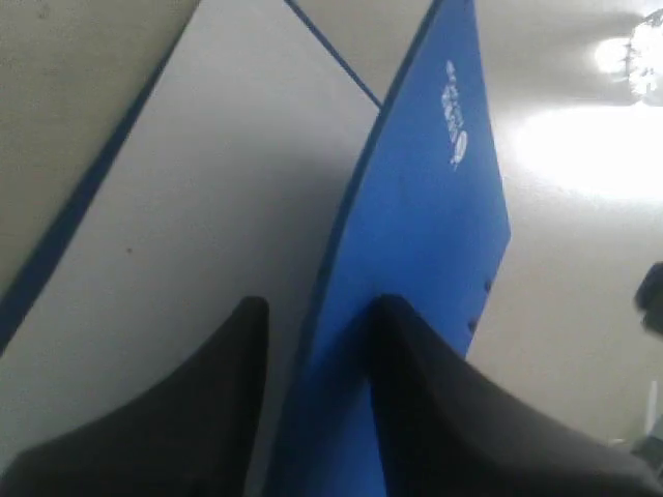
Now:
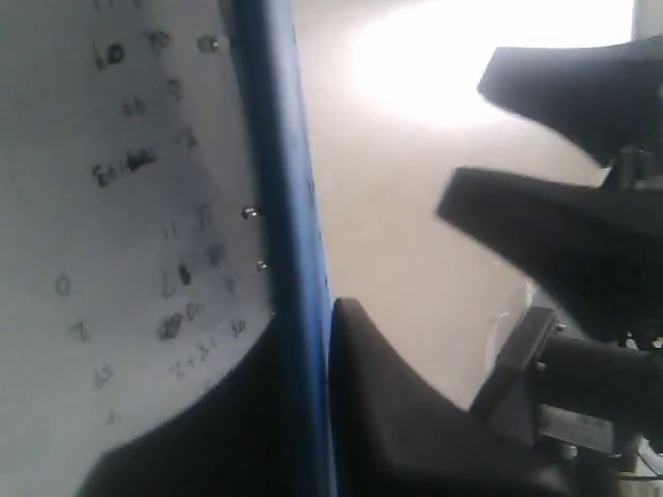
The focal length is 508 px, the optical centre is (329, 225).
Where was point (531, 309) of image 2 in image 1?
[650, 438]
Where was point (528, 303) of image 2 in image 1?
[647, 432]
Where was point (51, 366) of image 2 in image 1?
hidden
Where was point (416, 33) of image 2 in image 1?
[571, 138]
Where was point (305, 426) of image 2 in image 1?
moved
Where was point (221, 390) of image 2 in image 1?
on the gripper
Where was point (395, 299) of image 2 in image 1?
hidden
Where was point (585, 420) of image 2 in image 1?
out of view
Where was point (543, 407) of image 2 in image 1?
out of view
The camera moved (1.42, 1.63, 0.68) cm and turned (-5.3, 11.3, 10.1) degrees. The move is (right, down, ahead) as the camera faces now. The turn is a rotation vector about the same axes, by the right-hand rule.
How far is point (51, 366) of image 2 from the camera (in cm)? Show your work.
Match in image 1: hidden, so can't triangulate
Depth by eye ≈ 14.1 cm
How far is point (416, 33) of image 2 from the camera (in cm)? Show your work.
Match in image 1: (571, 138)
Lens distortion: small
Without the rotation = (571, 138) rotated by (5.3, -11.3, -10.1) degrees = (440, 65)
Disparity in y = 65 - 33 = 32 px
Pixels from centre = 65 - 225 = -160 px
Depth = (focal length · move down - pixels from centre · move ahead) / disparity = (508 · 1.63 - (-160) · 0.68) / 32 = (828.04 - (-108.8)) / 32 = 936.84 / 32 = 29.3 cm
